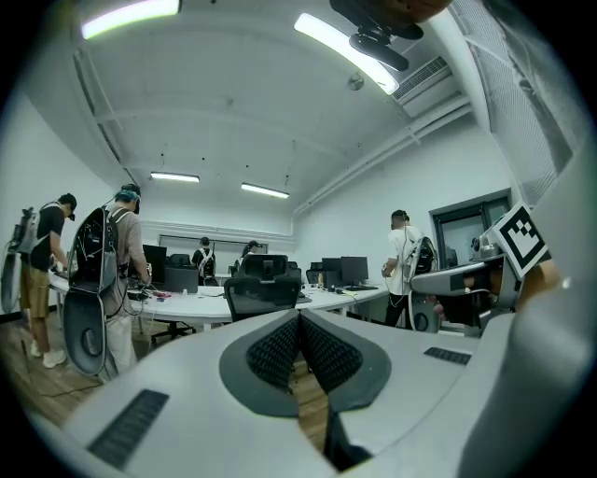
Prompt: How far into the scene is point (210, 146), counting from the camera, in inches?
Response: The depth is 93.9 inches.

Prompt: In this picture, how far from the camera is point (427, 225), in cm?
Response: I'd estimate 159.5 centimetres.

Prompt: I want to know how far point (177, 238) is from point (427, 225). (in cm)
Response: Roughly 563.5 centimetres in a straight line.

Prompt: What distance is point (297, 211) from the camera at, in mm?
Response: 4658 millimetres or so.

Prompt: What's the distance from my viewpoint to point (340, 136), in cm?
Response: The depth is 231.3 centimetres.

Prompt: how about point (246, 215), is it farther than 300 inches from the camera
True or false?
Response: False

